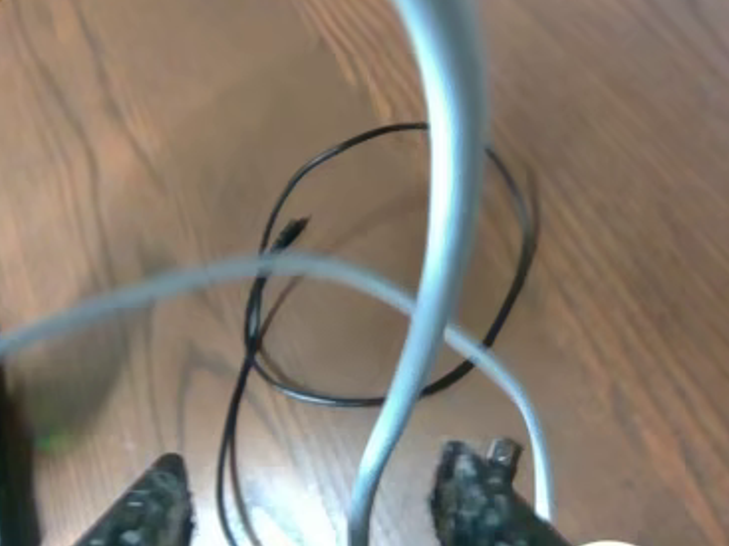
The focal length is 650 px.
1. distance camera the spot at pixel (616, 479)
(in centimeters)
36.7 centimeters
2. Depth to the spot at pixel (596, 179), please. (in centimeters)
44.7 centimeters
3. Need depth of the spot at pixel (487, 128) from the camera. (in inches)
19.2 inches
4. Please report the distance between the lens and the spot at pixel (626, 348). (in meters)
0.395 meters
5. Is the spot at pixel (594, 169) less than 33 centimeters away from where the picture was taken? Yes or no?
No
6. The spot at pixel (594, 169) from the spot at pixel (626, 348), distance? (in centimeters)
12.6 centimeters
